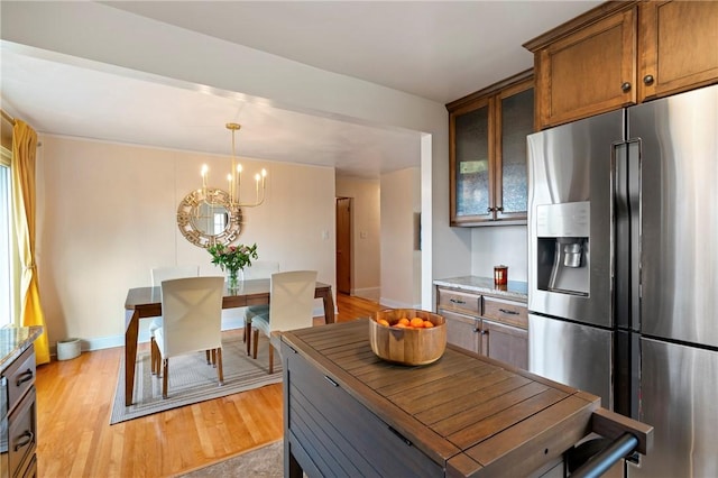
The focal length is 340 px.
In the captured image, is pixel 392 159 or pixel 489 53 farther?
pixel 392 159

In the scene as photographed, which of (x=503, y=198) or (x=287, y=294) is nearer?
(x=503, y=198)

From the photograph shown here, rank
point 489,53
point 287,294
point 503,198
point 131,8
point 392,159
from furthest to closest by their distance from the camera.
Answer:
point 392,159, point 287,294, point 503,198, point 489,53, point 131,8

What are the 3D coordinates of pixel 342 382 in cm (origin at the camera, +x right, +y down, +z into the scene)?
(-5, 41, 96)

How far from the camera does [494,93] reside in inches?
99.2

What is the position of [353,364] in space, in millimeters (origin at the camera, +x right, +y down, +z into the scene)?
(-16, 402, 1086)

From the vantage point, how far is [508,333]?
2238mm

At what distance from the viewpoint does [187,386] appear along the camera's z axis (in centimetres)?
290

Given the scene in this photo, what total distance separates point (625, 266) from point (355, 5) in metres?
1.73

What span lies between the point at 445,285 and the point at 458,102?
58.8 inches

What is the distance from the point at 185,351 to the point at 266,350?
3.92 feet

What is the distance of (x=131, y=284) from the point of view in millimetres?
4023

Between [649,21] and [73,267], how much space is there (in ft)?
16.8

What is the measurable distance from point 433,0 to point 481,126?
4.16ft

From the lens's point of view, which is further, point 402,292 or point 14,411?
point 402,292

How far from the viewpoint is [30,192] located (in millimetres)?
3217

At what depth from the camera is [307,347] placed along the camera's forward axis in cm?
125

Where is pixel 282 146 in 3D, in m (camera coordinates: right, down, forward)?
(-0.93, -1.12, 4.10)

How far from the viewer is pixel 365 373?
39.9 inches

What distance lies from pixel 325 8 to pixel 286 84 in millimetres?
564

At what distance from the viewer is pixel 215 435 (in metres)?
2.20

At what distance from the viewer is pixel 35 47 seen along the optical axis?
1475mm

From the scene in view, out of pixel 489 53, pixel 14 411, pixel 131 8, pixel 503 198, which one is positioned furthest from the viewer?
pixel 503 198
